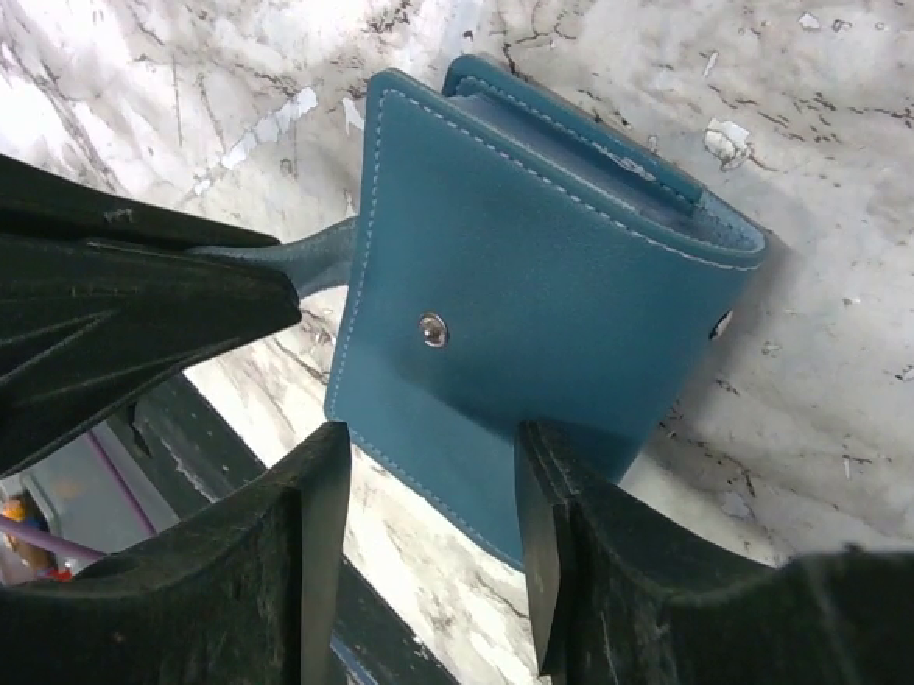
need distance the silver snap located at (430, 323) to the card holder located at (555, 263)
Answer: 3.6cm.
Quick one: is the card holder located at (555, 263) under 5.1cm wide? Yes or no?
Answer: No.
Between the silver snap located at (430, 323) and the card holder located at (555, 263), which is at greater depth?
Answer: The silver snap.
